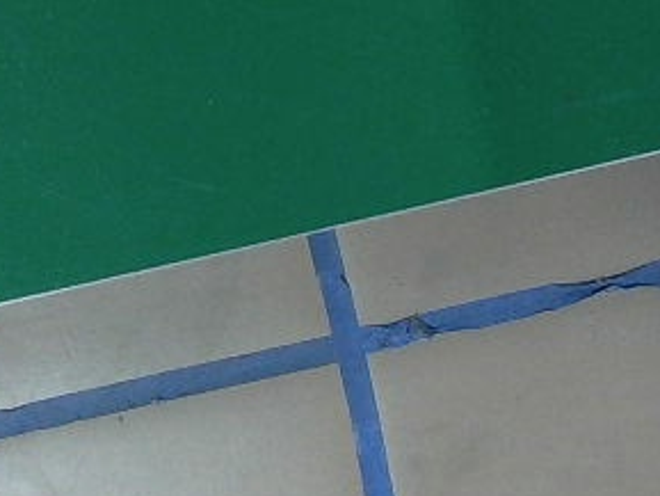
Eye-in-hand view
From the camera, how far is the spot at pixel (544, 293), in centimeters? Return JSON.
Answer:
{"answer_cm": 37.0}
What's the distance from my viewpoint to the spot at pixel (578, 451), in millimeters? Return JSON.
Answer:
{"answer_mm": 377}
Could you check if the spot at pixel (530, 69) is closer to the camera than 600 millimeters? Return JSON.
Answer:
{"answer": true}
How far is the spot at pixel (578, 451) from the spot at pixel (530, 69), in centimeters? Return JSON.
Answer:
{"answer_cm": 15.1}
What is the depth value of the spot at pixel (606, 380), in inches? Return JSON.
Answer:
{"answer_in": 14.7}
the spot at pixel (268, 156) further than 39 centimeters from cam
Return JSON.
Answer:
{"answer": false}
